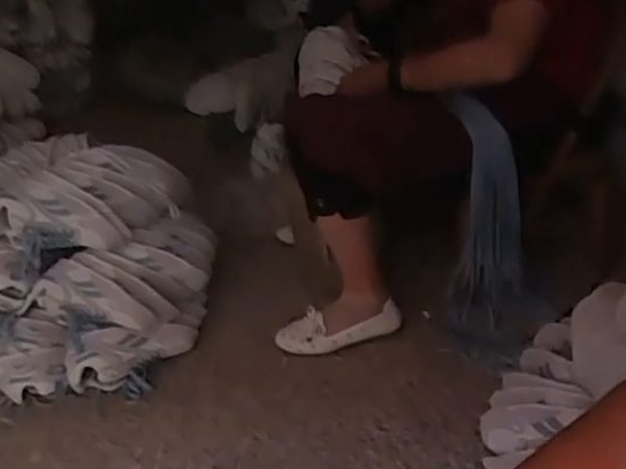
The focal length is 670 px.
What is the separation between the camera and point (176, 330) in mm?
1280

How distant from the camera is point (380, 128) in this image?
3.580ft

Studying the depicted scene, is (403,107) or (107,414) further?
(107,414)

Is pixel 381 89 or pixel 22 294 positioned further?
pixel 22 294

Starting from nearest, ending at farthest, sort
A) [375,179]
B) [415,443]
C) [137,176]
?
[415,443]
[375,179]
[137,176]

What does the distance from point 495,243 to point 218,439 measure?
58.9 cm

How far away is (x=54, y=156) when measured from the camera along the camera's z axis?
4.549ft

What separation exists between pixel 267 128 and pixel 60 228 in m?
0.677

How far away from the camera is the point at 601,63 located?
3.569ft

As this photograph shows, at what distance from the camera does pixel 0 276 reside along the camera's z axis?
122.3 cm

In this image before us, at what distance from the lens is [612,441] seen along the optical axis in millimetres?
310

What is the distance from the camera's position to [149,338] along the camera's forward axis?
1.254 m

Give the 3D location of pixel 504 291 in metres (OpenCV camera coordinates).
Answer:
(0.348, 0.104, 1.213)

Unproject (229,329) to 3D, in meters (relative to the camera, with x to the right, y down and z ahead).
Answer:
(-0.166, 0.189, 1.328)

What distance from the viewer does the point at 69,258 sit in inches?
49.23

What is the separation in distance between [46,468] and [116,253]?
0.392m

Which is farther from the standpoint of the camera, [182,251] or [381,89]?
[182,251]

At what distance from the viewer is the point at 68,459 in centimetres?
113.4

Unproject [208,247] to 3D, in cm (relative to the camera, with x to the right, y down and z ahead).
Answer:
(-22.1, 2.8, 141.6)

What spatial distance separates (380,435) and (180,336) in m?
0.444

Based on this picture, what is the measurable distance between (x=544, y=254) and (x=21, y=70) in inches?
78.22

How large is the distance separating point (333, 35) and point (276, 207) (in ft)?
1.380

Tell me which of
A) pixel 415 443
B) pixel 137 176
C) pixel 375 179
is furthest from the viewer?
pixel 137 176
